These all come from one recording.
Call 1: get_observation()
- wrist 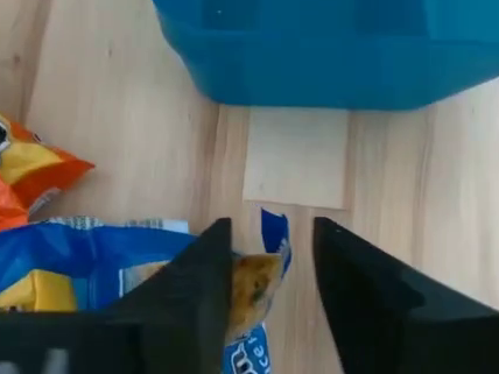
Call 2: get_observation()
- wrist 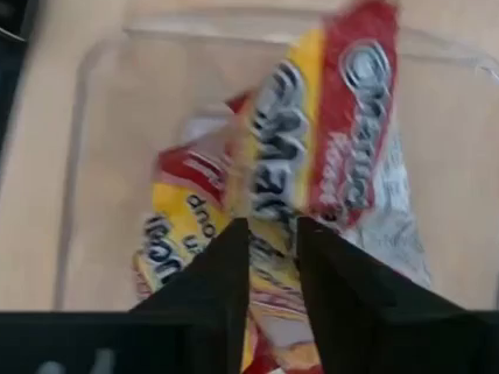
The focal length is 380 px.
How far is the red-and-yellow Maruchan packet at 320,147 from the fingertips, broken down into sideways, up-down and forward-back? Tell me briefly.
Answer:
Roughly 1.2 cm to the right, 2.3 cm up and 0.9 cm forward.
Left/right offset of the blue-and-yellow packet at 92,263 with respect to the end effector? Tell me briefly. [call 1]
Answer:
Estimate: 5.4 cm to the left.
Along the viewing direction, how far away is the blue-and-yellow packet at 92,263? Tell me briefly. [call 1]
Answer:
Estimated at 11.1 cm.
